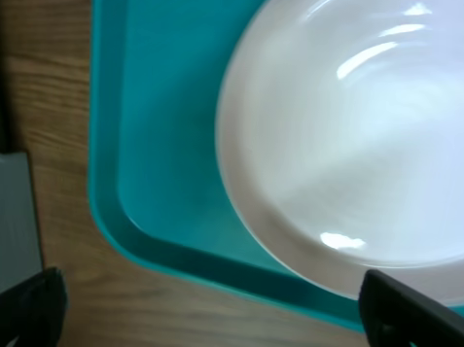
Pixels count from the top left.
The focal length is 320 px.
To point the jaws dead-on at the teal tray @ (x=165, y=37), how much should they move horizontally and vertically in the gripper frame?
Left: 2.8 centimeters and up: 6.6 centimeters

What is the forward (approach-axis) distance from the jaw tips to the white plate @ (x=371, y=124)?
9.3 centimeters

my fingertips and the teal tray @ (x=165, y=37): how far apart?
14.8 centimeters

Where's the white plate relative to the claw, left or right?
Right

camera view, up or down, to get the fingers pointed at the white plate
Up

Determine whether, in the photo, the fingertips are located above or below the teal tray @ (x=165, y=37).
Below

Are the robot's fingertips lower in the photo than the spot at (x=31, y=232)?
Yes

